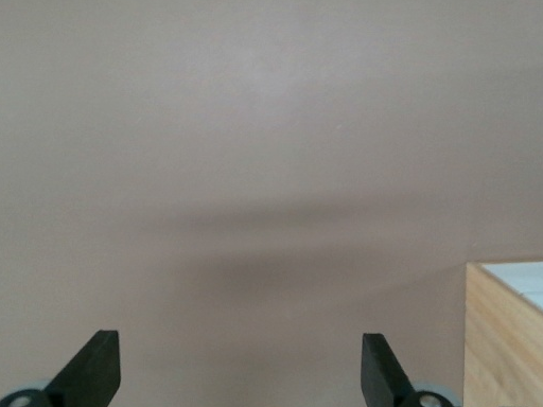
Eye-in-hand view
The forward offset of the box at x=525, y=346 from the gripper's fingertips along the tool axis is 10.9 inches.
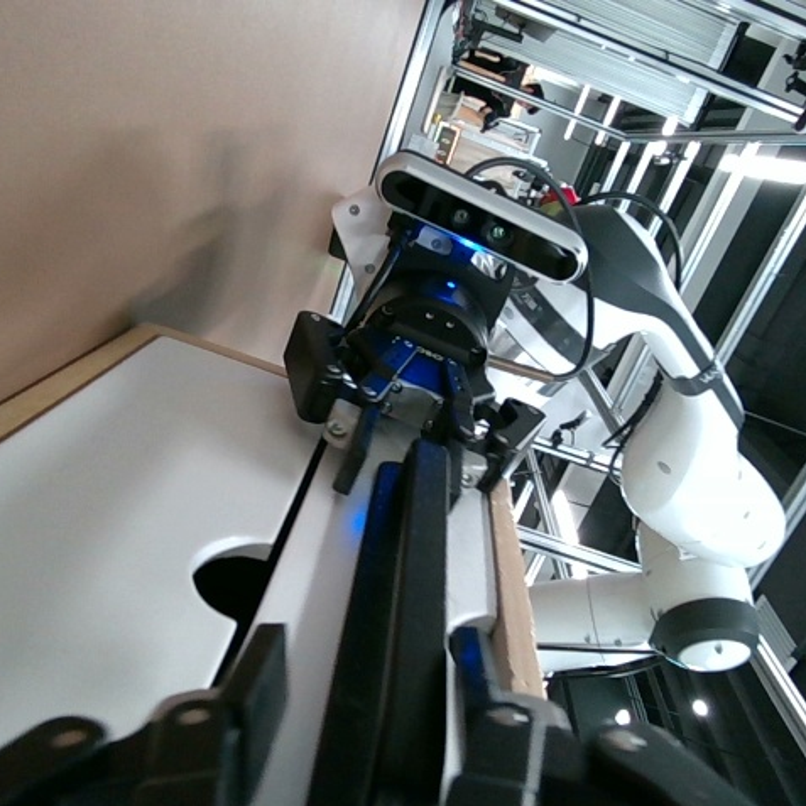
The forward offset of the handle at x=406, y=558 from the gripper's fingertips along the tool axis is 0.9 inches.
